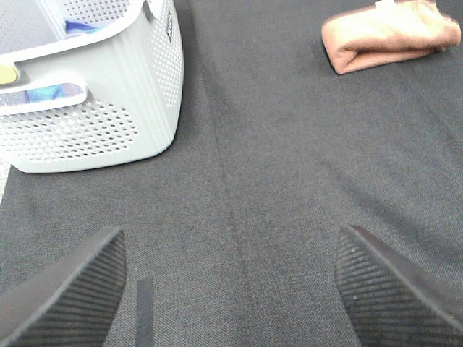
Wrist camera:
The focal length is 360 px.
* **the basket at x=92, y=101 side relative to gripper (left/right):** left
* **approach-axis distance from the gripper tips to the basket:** 0.282 metres
